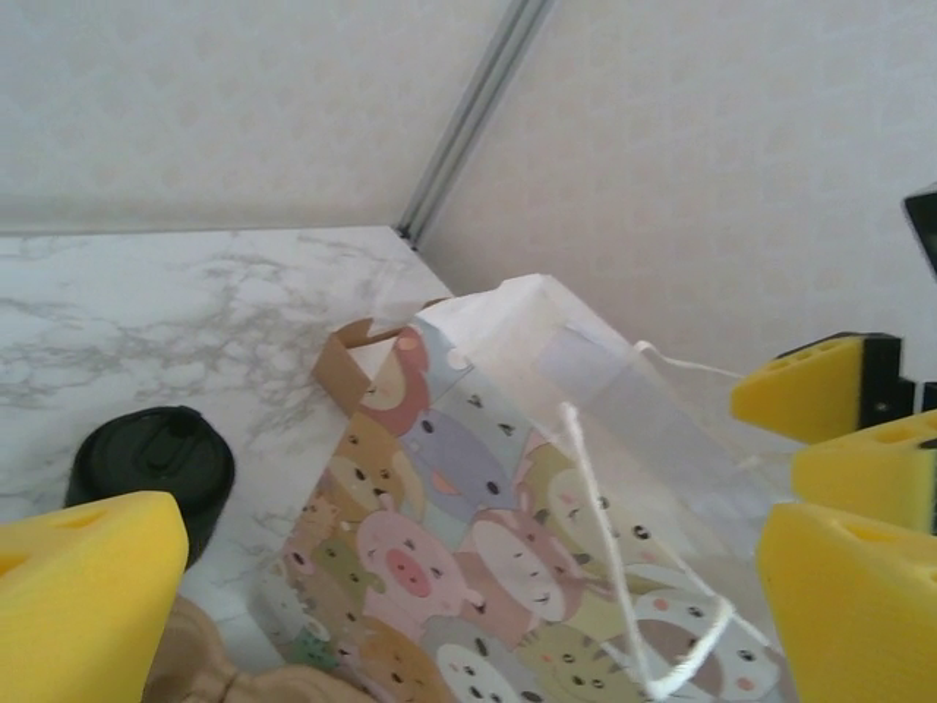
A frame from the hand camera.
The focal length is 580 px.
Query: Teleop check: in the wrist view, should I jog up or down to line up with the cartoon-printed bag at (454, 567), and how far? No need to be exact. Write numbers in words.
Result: thirteen centimetres down
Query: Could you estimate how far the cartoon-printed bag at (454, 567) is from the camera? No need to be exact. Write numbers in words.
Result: twenty-five centimetres
